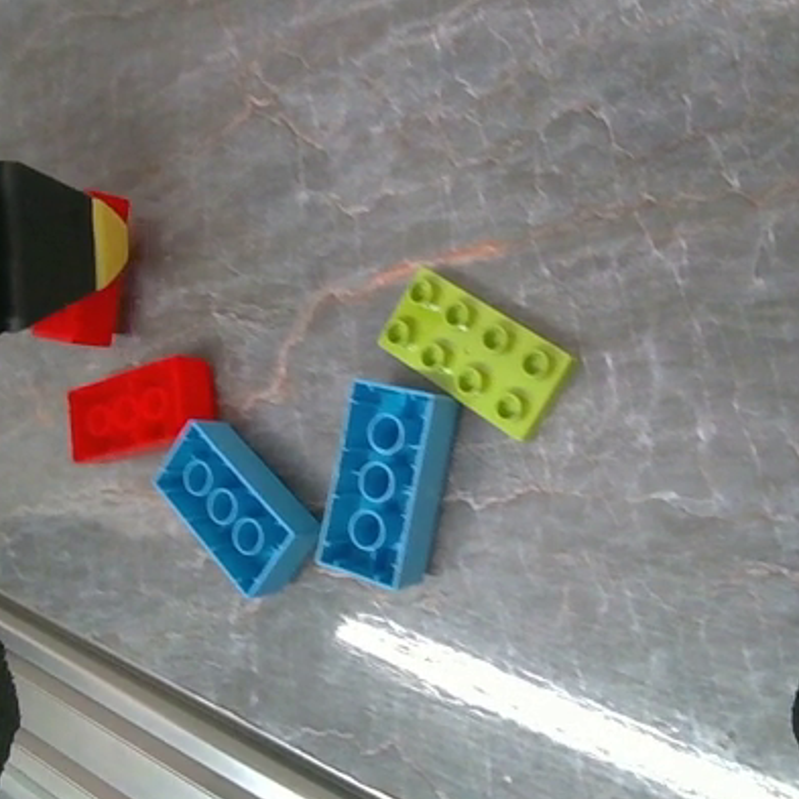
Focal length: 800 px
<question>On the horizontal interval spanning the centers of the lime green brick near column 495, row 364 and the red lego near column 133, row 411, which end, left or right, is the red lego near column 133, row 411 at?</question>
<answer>Left</answer>
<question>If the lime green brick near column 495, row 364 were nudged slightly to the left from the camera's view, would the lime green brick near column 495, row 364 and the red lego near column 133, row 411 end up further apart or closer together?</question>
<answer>Closer together</answer>
